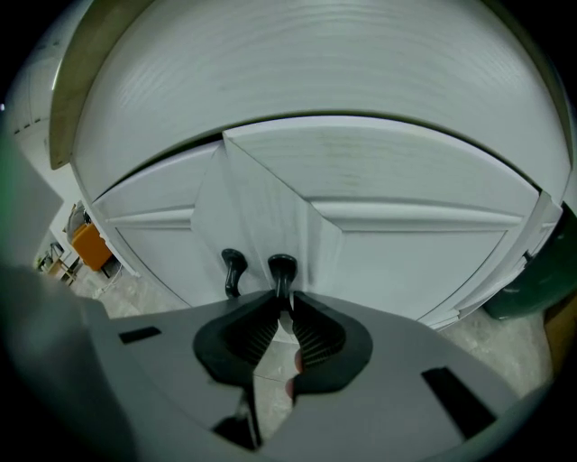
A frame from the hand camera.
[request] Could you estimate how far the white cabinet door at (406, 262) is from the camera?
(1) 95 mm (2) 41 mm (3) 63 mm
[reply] 1
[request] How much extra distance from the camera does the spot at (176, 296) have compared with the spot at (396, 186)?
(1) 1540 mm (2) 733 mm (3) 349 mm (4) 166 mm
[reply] 4
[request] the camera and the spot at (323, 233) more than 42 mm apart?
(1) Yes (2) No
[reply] 1
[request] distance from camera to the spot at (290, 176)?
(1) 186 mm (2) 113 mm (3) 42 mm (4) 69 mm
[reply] 4
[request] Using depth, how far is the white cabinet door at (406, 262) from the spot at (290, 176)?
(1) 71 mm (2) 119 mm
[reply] 2
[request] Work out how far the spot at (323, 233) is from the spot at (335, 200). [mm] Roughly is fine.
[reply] 24 mm
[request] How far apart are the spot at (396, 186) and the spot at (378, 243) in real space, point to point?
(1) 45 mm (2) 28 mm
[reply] 1
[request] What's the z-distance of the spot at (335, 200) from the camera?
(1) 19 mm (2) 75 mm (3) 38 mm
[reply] 2
